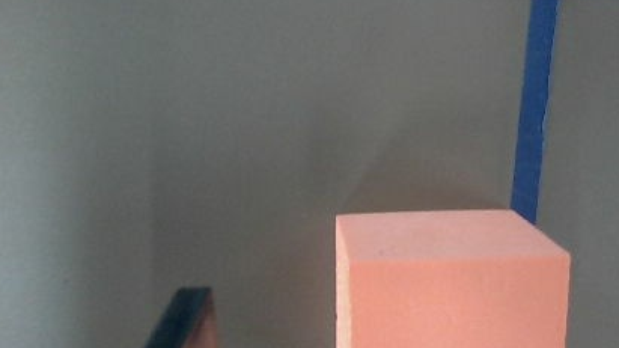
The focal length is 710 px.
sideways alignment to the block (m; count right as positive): 0.01
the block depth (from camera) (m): 0.18
